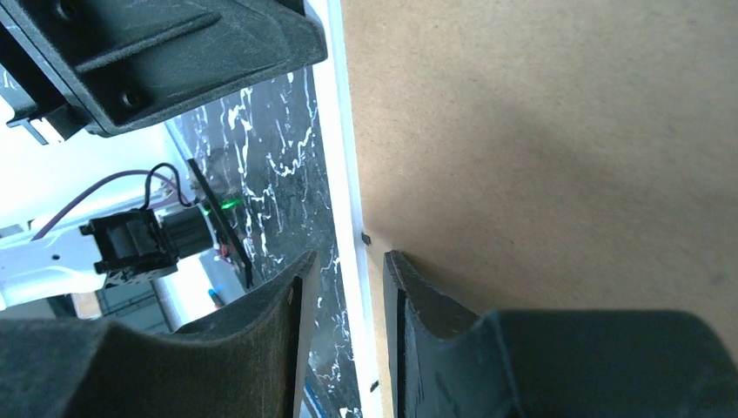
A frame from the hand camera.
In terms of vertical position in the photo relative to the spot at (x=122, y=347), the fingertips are further up.
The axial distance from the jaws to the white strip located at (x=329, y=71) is 4.6 cm.
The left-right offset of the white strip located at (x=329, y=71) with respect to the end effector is 0.6 cm to the left.
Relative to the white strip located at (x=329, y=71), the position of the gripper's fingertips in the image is lower.
